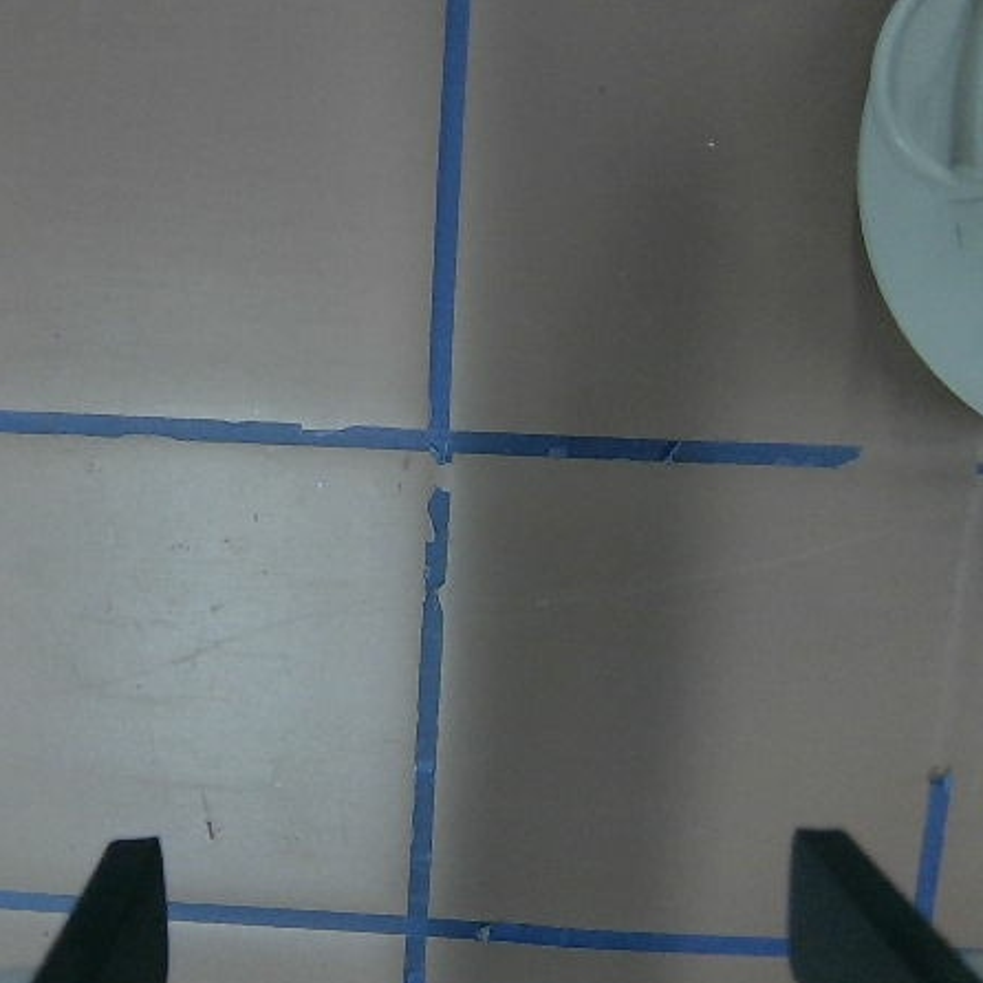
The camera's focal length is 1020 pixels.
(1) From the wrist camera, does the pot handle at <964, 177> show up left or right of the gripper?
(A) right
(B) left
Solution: A
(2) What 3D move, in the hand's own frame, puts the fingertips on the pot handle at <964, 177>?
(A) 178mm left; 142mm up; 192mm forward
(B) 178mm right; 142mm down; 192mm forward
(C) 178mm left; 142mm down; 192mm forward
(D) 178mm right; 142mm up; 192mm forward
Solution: D
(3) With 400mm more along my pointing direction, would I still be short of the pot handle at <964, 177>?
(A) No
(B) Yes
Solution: A
